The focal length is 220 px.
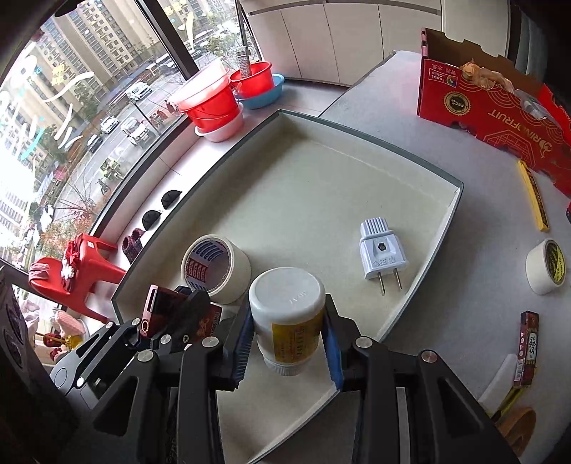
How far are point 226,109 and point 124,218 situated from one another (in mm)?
906

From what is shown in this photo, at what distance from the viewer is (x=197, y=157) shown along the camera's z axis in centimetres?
117.8

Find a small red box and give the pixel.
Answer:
(526, 349)

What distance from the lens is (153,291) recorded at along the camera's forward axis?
0.365 ft

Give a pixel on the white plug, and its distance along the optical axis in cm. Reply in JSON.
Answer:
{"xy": [382, 253], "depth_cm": 14.2}

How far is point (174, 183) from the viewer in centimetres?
114.0

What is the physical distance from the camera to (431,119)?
0.20 m

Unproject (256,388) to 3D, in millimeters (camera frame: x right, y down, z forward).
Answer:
(-25, 111, 142)

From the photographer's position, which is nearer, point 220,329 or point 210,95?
point 220,329

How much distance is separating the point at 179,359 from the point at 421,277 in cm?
13.4

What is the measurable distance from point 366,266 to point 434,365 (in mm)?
89

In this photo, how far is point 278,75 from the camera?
115.6cm

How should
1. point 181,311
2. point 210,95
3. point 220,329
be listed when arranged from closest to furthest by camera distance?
point 220,329 → point 181,311 → point 210,95

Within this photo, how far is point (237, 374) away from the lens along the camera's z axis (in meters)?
0.07

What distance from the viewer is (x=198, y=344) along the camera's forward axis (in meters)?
0.07

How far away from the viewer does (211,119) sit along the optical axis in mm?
1017

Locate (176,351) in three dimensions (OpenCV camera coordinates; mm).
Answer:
(-61, 59, 99)

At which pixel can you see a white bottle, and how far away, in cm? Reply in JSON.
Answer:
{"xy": [287, 314], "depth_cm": 8.5}

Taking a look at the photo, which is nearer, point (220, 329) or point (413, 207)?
point (220, 329)

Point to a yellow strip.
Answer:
(533, 194)

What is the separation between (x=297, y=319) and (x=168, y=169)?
4.817 feet
